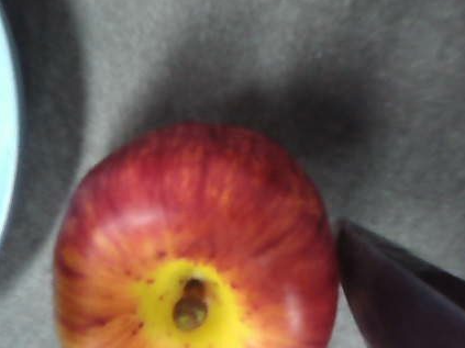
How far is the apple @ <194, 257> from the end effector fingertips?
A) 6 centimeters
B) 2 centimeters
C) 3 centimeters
C) 3 centimeters
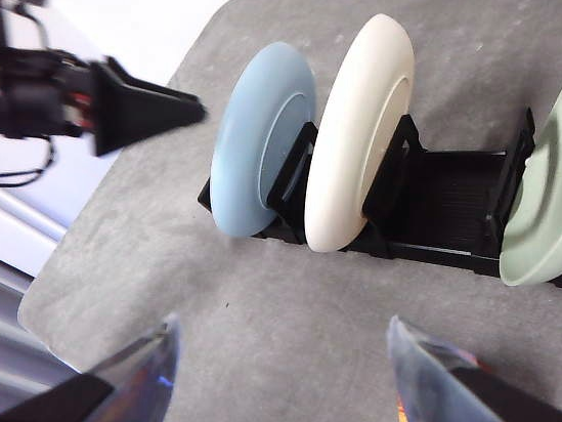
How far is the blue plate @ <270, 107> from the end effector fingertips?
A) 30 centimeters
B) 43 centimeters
A) 30 centimeters
